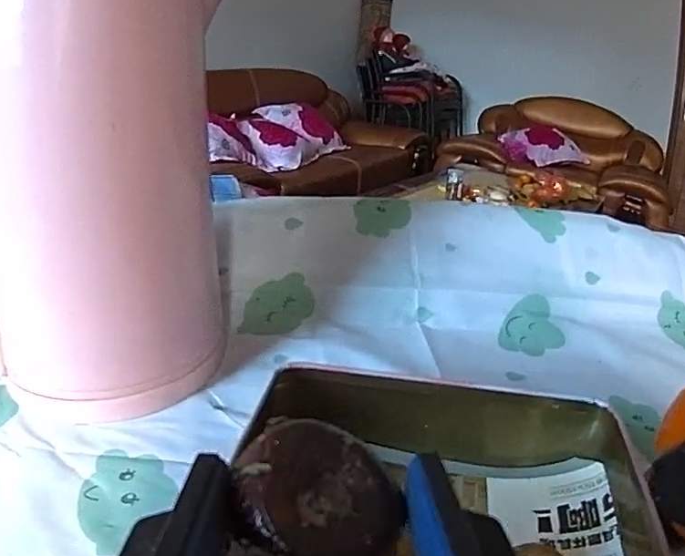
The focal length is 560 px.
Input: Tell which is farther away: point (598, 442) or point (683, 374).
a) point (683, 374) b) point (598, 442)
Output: a
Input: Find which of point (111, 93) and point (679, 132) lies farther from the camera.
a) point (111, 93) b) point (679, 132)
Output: b
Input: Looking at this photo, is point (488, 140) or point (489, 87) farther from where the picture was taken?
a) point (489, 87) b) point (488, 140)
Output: a
